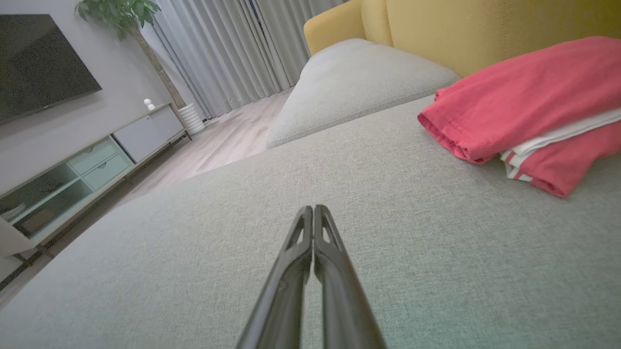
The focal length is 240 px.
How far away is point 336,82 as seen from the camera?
30.82 inches

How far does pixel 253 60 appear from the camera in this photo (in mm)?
3385

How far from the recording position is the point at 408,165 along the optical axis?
0.252 meters

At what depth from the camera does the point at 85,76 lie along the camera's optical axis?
2.163 meters

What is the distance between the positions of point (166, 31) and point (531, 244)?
4445 millimetres

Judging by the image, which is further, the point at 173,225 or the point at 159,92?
the point at 159,92

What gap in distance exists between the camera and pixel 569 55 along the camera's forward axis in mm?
197

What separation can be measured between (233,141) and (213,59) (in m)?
2.070

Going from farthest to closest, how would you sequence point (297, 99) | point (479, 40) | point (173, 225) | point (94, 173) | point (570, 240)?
1. point (94, 173)
2. point (297, 99)
3. point (479, 40)
4. point (173, 225)
5. point (570, 240)

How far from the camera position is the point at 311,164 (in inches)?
12.97

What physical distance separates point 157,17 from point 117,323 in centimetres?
433.8

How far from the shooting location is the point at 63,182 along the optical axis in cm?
165.3

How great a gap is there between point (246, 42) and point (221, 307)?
12.652ft

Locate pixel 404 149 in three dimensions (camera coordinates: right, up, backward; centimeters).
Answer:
(10.9, 5.1, -27.7)

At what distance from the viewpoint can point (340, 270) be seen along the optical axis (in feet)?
0.226

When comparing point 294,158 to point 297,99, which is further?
point 297,99

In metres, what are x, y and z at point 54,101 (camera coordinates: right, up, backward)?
(-2.136, 0.770, -1.871)

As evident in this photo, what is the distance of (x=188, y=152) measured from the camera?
248.0cm

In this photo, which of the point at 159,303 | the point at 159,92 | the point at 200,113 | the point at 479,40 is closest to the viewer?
the point at 159,303

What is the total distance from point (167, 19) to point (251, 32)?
3.904ft

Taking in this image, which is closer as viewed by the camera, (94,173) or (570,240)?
(570,240)

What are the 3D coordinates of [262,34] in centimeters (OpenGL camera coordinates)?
(-66.1, 216.6, -320.1)

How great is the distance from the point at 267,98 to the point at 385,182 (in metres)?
3.645
